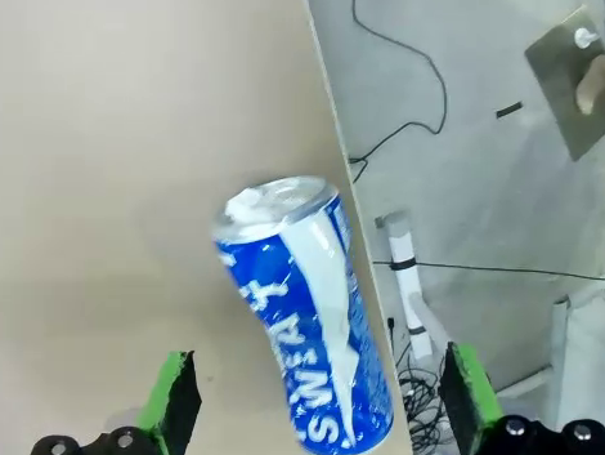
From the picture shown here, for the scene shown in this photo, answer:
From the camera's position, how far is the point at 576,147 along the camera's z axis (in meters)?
1.181

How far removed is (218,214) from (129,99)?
0.063 m

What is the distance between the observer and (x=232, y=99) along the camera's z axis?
187mm

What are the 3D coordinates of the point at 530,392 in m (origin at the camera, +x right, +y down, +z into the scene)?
(0.829, 0.602, 1.476)

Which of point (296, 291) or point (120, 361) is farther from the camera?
point (120, 361)

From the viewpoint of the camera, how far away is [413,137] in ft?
3.570

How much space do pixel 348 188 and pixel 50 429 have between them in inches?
8.56

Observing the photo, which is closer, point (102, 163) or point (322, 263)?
point (322, 263)

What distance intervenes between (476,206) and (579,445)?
1178 millimetres

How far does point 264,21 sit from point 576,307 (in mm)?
1579

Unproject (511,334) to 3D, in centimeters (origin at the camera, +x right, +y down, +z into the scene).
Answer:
(67.3, 34.6, 136.8)

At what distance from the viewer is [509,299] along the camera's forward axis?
51.78 inches

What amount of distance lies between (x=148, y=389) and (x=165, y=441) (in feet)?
0.435

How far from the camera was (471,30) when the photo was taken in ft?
3.331

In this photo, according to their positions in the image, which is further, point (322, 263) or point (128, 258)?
point (128, 258)

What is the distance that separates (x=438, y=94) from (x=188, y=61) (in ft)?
3.252

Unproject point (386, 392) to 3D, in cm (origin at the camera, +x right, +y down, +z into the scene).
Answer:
(4.0, 7.9, 21.0)

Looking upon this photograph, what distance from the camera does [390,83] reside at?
103.1cm

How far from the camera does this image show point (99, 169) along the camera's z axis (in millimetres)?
187

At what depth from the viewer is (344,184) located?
207 millimetres

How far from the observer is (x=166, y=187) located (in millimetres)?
195

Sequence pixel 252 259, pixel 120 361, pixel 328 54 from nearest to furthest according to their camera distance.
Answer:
pixel 252 259 < pixel 120 361 < pixel 328 54

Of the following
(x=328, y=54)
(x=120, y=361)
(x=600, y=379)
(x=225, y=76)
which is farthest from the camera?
(x=600, y=379)
